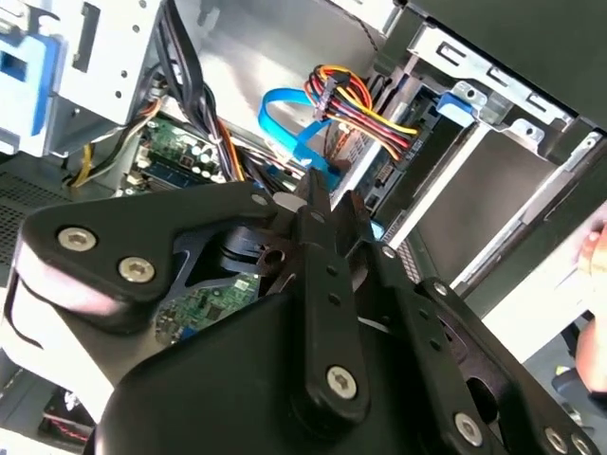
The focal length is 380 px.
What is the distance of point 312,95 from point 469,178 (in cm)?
15.5

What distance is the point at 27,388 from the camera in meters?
0.327

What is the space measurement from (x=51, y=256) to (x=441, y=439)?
74 mm

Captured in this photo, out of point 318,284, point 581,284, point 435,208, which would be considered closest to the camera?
point 318,284

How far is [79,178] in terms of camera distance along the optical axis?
1.089ft

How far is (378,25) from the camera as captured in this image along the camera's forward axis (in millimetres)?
148

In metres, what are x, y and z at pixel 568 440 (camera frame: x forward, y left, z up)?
(0.081, -0.058, -0.047)

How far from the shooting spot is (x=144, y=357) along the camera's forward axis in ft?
0.221

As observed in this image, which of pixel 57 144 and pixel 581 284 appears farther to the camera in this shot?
pixel 581 284

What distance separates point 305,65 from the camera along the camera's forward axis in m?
0.313

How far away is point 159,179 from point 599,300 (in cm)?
45.0

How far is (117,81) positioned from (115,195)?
8.88 inches

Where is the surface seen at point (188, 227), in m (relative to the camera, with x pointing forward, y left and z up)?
(0.088, 0.027, -0.001)

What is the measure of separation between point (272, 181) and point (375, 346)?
21.9 cm

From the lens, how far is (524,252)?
7.54 inches

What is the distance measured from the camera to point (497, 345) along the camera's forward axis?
104mm

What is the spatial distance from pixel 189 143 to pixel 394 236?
0.208 m

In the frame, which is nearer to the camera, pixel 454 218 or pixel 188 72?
pixel 188 72

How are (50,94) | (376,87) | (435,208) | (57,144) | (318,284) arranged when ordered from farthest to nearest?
(435,208) > (376,87) > (57,144) > (50,94) > (318,284)

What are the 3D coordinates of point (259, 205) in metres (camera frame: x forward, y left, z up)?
(0.112, 0.013, 0.006)

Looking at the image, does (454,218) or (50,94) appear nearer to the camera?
(50,94)

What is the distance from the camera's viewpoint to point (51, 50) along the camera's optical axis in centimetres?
15.8

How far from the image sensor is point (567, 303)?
0.429 meters
